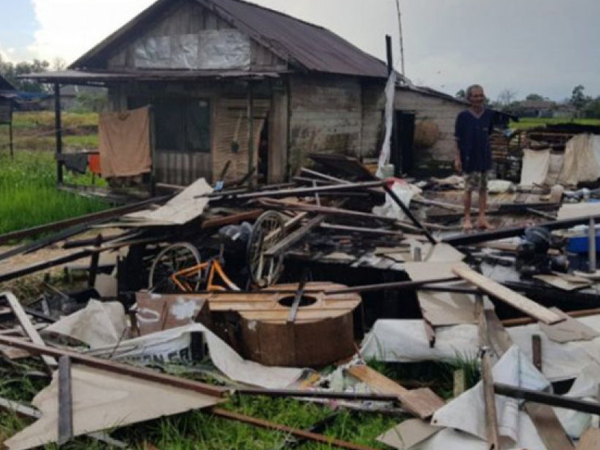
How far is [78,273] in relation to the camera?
8.55 meters

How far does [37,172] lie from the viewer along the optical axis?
15012 millimetres

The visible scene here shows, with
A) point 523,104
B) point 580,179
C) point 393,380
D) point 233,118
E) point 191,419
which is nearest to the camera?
point 191,419

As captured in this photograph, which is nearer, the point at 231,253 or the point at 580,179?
the point at 231,253

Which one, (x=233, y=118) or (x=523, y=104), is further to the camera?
(x=523, y=104)

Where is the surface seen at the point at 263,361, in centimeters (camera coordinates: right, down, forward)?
(-33, 125, 538)

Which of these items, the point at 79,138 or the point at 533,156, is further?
the point at 79,138

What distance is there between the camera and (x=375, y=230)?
25.6ft

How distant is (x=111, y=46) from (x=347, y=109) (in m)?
5.88

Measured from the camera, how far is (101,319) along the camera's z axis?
5.82 metres

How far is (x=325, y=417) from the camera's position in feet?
14.1

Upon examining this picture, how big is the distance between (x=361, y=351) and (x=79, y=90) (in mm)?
51596

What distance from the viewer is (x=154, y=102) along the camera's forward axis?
13412 mm

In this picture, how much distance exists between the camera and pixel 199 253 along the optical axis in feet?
23.6

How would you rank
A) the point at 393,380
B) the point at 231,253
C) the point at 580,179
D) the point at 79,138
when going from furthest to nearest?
the point at 79,138
the point at 580,179
the point at 231,253
the point at 393,380

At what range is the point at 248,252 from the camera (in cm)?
653

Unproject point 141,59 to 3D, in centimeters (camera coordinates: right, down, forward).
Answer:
(-372, -390, 1368)

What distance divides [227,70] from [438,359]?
29.5 ft

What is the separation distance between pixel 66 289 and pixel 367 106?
998 centimetres

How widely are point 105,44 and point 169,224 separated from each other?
864 centimetres

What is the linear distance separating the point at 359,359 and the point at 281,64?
26.9 feet

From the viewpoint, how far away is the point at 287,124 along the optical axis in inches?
476

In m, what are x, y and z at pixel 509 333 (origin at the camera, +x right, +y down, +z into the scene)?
(1.78, 0.92, 5.02)
